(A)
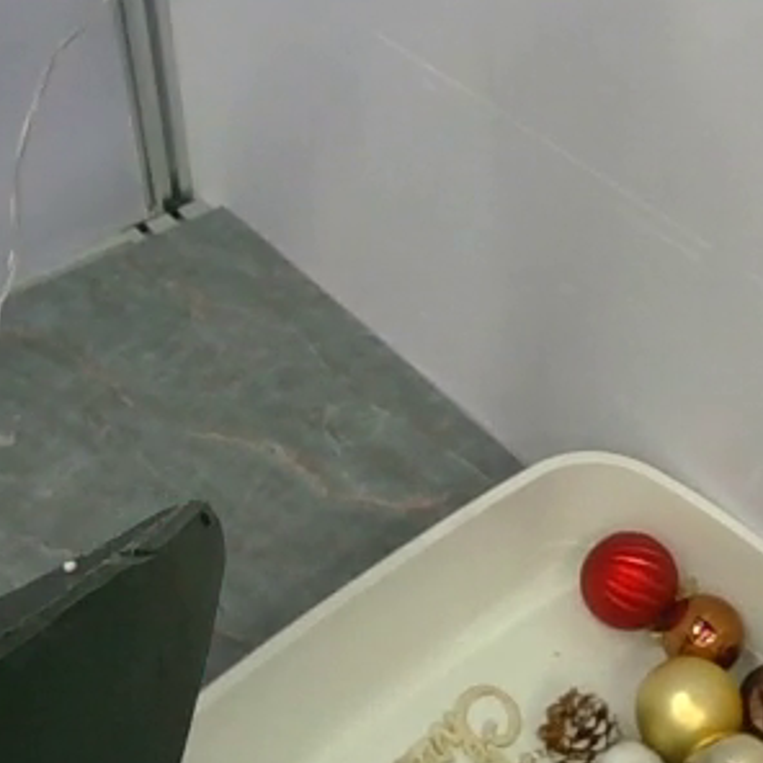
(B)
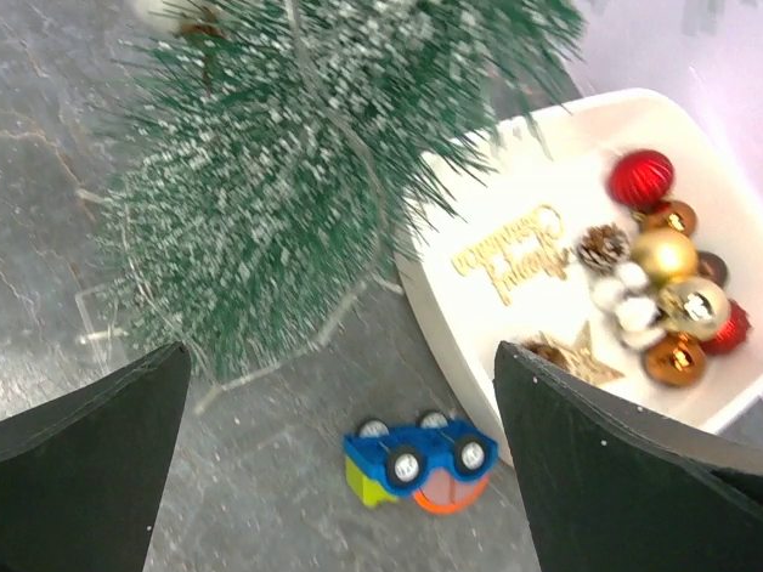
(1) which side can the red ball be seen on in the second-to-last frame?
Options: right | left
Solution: right
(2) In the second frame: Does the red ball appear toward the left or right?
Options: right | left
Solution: right
